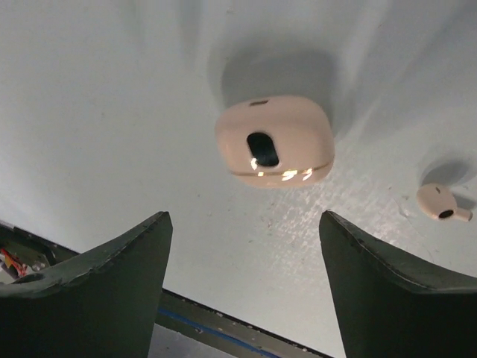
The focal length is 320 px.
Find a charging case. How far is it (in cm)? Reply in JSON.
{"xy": [273, 130], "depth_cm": 13.1}
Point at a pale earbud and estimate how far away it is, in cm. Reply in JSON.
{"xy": [435, 198], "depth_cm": 14.6}
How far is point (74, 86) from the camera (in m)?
0.18
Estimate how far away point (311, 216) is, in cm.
19.6
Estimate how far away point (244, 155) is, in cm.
14.4
